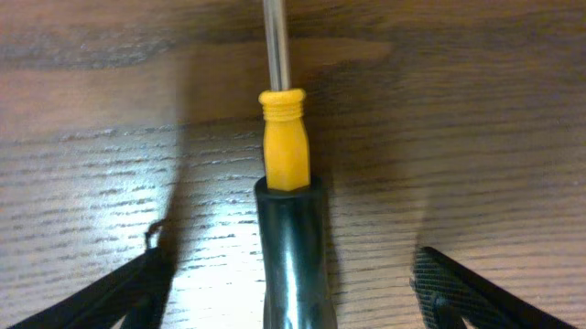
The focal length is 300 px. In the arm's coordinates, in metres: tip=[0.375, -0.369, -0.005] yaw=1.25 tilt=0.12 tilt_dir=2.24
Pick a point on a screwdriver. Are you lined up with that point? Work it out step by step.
Screwdriver: at (289, 190)
Spot straight below the gripper: (289, 272)
Gap right in the image ≈ -0.001 m
Gap up in the image ≈ 0.034 m
Image right, in the arm's axes = (cos(yaw), sin(yaw)) = (cos(1.25), sin(1.25)) = (0.315, 0.949)
Image up, in the arm's axes = (-sin(yaw), cos(yaw)) = (-0.949, 0.315)
Move = gap right × image right + gap up × image up = -0.001 × (0.315, 0.949) + 0.034 × (-0.949, 0.315) = (-0.033, 0.010) m
Target = tip + move = (0.375, -0.369) + (-0.033, 0.010) = (0.342, -0.359) m
Length of the move = √((-0.033)² + 0.010²) = 0.034 m
Lined up (within 0.02 m)? 0.034 ≥ 0.02, so no
